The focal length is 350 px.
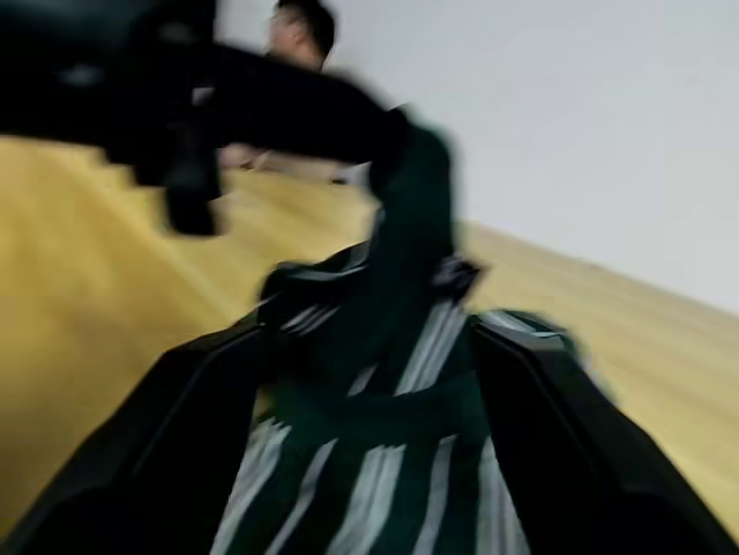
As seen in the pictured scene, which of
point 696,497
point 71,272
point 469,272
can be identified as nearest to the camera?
point 696,497

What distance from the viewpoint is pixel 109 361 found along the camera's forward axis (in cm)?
17.3

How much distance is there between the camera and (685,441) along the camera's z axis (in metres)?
0.215

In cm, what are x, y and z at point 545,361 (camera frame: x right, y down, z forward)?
(3.5, 1.2, 6.9)

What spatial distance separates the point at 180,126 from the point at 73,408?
0.400ft

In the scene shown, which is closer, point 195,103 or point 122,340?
point 195,103

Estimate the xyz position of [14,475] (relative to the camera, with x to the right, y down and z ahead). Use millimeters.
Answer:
(-119, 59, 115)

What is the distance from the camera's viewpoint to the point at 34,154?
19.50 inches

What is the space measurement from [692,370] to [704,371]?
16 millimetres

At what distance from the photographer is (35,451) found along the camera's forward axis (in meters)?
0.125

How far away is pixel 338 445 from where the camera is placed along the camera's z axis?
0.459 ft

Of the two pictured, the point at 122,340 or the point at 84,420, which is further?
the point at 122,340

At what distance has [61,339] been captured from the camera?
180 mm

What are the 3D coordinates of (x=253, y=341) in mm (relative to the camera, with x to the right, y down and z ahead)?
(-30, 10, 90)

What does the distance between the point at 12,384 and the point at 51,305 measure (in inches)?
2.80

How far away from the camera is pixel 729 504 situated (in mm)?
171

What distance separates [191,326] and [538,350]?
0.661 ft

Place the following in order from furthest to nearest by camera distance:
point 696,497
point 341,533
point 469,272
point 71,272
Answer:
point 71,272 > point 469,272 > point 341,533 > point 696,497

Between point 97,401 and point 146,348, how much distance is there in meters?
0.040

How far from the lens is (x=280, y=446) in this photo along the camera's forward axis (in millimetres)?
137

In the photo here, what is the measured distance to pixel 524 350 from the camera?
73mm

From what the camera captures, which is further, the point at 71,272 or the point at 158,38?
the point at 71,272
